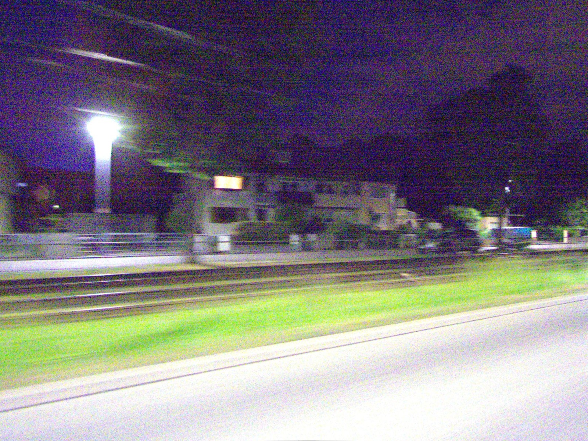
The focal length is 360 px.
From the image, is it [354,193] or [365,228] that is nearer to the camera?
[365,228]

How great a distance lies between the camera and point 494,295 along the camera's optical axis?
6.60m

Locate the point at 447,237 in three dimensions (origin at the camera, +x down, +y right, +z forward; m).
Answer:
(0.97, 9.09, 21.06)

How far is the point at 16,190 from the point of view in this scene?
1174 inches

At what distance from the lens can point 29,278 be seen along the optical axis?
9.95 metres

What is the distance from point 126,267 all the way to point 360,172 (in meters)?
26.7

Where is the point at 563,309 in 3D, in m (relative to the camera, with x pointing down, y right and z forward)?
(1.49, 4.70, 6.09)

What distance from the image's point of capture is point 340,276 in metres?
10.3

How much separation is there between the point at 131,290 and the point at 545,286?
9264mm

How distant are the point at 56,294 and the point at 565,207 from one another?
59.2m

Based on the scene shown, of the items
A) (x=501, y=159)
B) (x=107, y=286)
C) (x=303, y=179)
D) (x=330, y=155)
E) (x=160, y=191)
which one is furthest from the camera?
(x=160, y=191)

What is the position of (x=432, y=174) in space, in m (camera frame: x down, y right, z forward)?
(-6.32, 19.68, 50.62)

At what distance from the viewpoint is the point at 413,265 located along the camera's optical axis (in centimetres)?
1339

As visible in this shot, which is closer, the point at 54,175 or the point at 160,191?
the point at 54,175

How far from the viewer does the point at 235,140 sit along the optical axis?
15.6m

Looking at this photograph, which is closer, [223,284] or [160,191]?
[223,284]

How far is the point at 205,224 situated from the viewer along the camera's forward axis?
29.9m

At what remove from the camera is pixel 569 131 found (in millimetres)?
55958

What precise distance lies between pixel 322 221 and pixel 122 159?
49109 millimetres

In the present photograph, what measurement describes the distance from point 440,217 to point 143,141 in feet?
102

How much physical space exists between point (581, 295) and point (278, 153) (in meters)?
28.6

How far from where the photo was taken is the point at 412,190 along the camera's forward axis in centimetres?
5716

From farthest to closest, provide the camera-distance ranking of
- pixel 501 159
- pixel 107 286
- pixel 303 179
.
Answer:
pixel 303 179 → pixel 501 159 → pixel 107 286
